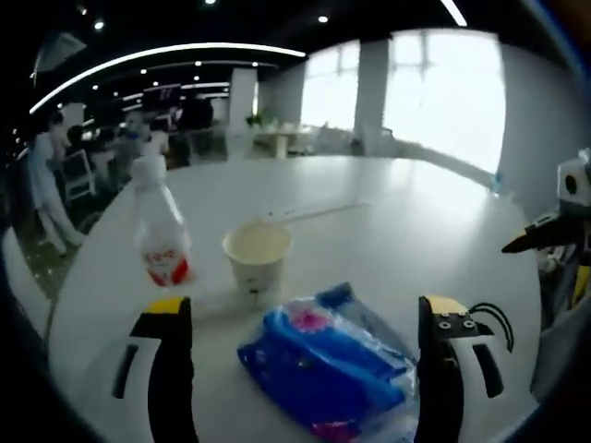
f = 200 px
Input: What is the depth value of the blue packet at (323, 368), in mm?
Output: 110
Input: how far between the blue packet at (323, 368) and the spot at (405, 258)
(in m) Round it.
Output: 0.26
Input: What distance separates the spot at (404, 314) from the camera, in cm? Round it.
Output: 20
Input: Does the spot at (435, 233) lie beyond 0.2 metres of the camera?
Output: yes
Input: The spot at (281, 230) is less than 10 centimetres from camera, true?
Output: no
